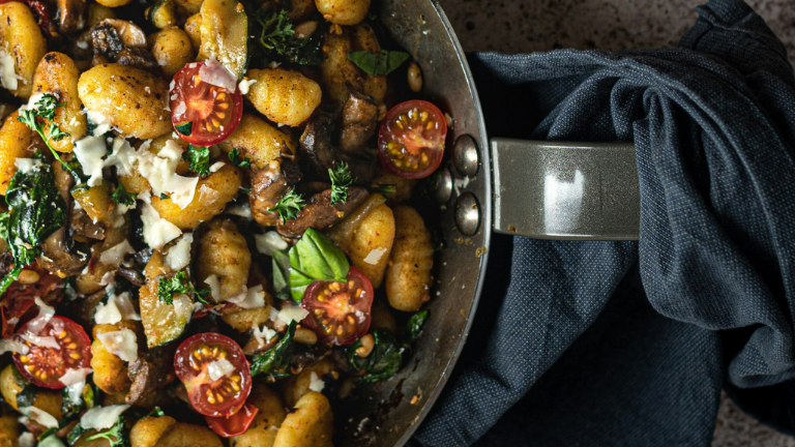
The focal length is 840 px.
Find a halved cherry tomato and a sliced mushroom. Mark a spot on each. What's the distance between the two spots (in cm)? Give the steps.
Halved cherry tomato: pixel (205, 102), depth ≈ 28.5 cm
Sliced mushroom: pixel (321, 211), depth ≈ 29.4 cm
Offset across the image ≈ 5.4 cm
Depth offset = 29.4 − 28.5 = 0.9 cm
Straight-line distance = √(offset across the image² + depth offset²) = √(5.4² + 0.9²) = 5.5 cm
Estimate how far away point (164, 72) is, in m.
0.297
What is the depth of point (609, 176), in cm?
26.9
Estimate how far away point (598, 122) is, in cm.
29.2
